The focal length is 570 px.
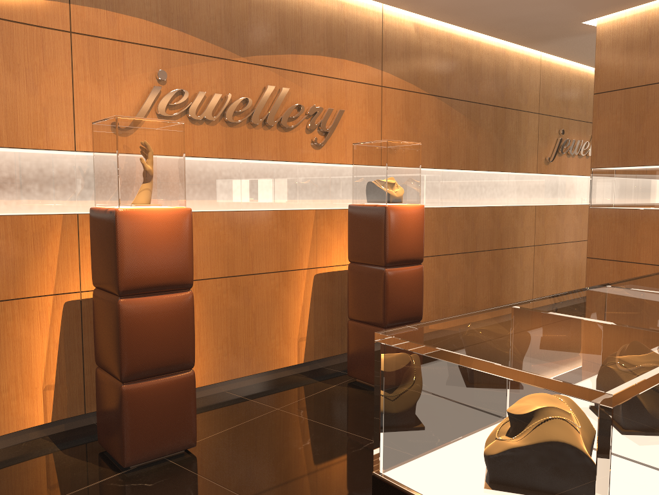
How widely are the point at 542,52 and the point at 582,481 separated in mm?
7066

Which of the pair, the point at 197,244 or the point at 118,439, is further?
the point at 197,244

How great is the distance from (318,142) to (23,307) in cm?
262

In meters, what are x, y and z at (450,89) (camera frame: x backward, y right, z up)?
(-6.04, 1.28, 1.67)

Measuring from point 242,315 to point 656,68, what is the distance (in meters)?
4.33

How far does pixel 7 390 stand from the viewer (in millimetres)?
3503

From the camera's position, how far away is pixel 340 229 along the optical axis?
519 centimetres

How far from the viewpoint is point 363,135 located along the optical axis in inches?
208

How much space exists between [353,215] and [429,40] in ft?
7.45

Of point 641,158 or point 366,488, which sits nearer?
point 366,488

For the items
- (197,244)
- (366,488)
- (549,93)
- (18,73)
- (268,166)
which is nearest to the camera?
(366,488)

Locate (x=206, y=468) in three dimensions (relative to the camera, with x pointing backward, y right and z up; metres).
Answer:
(-3.30, -0.71, -1.28)

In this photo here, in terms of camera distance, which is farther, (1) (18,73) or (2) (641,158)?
(2) (641,158)

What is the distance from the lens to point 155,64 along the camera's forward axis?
3.99 m

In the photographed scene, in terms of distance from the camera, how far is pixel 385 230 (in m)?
4.44

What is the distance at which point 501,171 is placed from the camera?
675cm

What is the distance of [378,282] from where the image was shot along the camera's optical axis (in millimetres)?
4522

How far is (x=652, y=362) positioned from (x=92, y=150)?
10.3 feet

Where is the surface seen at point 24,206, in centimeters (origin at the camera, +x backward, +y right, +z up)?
(-351, -188, 25)

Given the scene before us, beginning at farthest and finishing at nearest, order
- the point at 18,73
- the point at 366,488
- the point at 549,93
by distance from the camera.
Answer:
the point at 549,93, the point at 18,73, the point at 366,488

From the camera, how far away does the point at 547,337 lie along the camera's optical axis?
1.41 m

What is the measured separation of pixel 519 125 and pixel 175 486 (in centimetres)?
566

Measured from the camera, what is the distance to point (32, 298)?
3.58 m
